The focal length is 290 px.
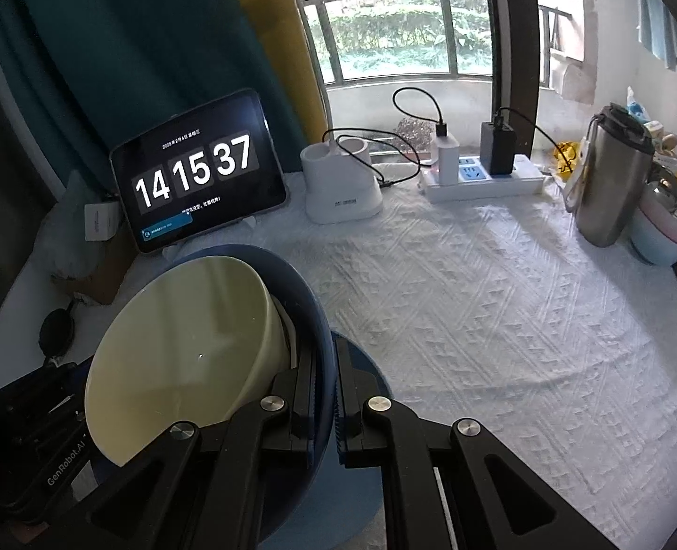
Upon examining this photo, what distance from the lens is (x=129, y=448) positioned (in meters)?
0.094

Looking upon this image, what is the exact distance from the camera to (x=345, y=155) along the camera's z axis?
1.127 feet

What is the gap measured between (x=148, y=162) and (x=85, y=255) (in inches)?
6.43

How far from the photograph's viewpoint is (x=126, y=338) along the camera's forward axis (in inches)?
5.54

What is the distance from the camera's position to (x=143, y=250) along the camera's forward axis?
367 mm

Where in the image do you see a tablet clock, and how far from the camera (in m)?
(196, 174), 0.350 m

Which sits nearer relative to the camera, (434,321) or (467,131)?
(434,321)

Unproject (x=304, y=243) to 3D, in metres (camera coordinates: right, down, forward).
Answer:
(-0.041, -0.039, 0.349)

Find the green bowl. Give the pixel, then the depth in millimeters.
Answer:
(182, 339), 161 millimeters

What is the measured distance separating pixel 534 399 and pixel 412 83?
6.233 feet

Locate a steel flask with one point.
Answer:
(611,179)

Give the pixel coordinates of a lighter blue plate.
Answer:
[356,495]

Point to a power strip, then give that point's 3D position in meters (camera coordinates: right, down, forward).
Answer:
(484, 179), at (0.196, -0.125, 0.338)

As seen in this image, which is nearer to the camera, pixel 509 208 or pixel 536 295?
pixel 536 295

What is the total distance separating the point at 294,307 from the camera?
13.2cm

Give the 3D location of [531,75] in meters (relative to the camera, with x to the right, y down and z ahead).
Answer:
(0.339, -0.335, 0.323)

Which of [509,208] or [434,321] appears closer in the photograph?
[434,321]

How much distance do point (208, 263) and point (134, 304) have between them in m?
0.060

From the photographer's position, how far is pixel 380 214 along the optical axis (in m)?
0.362

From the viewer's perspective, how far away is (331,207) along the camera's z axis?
370 millimetres

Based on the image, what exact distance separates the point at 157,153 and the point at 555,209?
1.861 ft

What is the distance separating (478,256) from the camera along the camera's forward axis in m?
0.294
